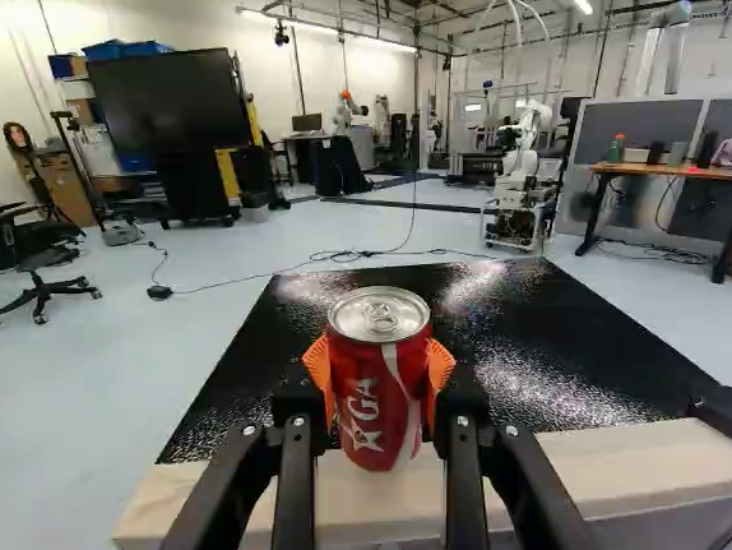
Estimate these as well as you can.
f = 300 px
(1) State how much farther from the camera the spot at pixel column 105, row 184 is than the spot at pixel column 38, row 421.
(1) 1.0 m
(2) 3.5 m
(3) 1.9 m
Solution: 2
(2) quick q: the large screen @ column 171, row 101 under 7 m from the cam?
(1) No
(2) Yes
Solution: 2
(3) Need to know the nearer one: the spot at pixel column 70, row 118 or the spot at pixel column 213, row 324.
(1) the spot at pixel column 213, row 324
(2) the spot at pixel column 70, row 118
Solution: 1
